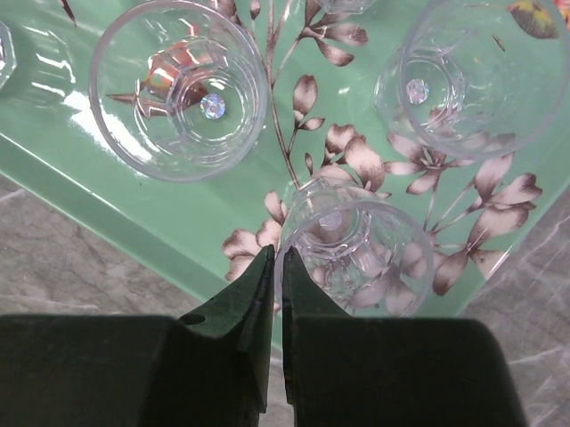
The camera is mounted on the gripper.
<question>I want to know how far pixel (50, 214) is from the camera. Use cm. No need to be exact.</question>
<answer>Roughly 21 centimeters from the viewpoint.</answer>
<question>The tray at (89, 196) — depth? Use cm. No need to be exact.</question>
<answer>20 centimeters from the camera.</answer>
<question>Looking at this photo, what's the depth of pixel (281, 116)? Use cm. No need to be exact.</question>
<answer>20 centimeters.</answer>
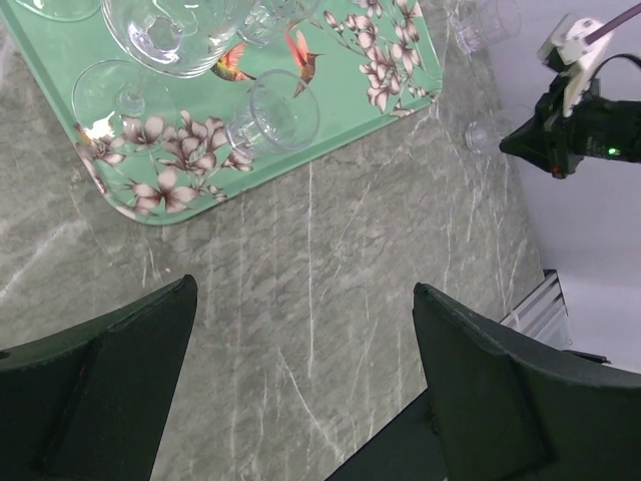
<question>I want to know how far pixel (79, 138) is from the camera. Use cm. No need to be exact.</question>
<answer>Roughly 28 centimeters from the viewpoint.</answer>
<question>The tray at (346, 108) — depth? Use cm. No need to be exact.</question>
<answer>44 centimeters from the camera.</answer>
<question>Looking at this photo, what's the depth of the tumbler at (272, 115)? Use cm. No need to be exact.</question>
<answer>37 centimeters.</answer>
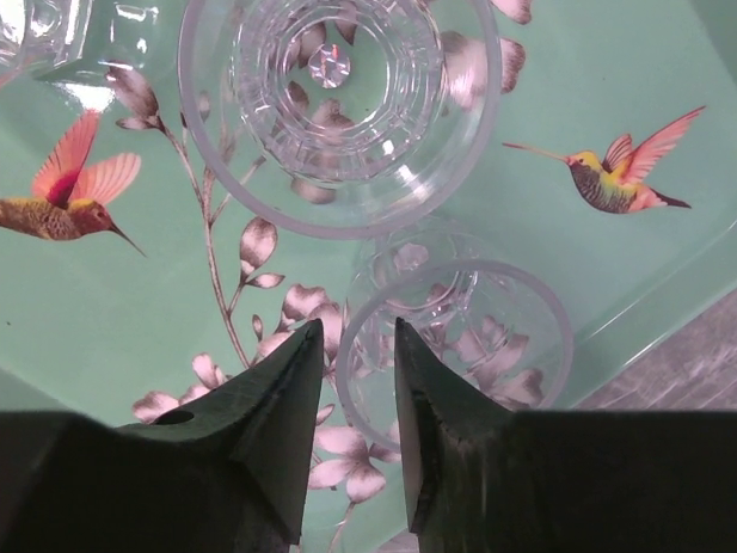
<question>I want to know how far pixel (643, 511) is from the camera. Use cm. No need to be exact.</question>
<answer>Roughly 3 centimeters from the viewpoint.</answer>
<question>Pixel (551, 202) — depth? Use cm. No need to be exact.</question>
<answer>18 centimeters from the camera.</answer>
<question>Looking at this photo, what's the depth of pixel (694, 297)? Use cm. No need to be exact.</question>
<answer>19 centimeters.</answer>
